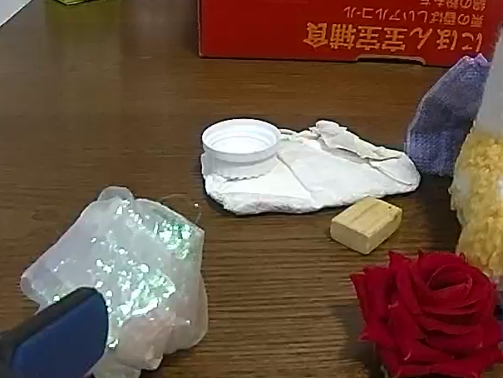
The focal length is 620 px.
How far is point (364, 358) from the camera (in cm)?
22.4
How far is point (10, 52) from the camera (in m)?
0.512
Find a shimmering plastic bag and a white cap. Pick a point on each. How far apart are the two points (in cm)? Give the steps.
Shimmering plastic bag: at (123, 276), depth ≈ 18.1 cm
White cap: at (239, 146), depth ≈ 31.8 cm
Gap in the image plane ≈ 4.4 cm
Depth gap = 31.8 − 18.1 = 13.7 cm
Distance = √(gap in the image plane² + depth gap²) = √(4.4² + 13.7²) = 14.4 cm
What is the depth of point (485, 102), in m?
0.278
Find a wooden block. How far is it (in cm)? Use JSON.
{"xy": [366, 224], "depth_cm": 28.6}
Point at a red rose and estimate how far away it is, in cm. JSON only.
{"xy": [431, 317], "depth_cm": 20.3}
